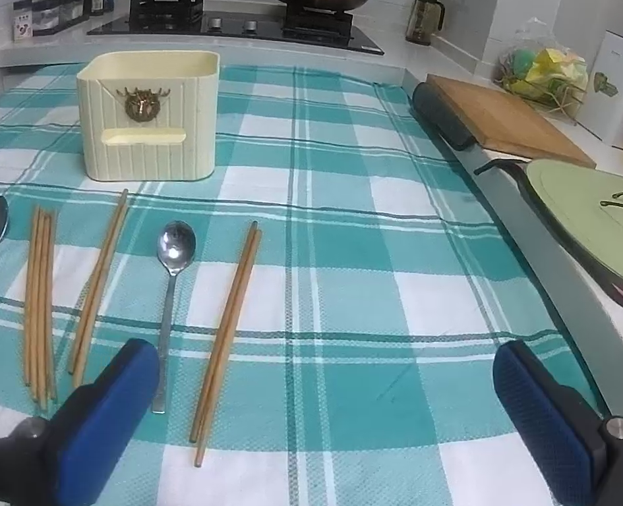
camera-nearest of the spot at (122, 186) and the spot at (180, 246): the spot at (180, 246)
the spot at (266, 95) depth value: 685 mm
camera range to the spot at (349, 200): 456 mm
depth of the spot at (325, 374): 278 mm
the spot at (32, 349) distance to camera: 238 mm
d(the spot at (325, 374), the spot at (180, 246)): 162 mm
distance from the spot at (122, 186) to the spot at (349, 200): 258 mm
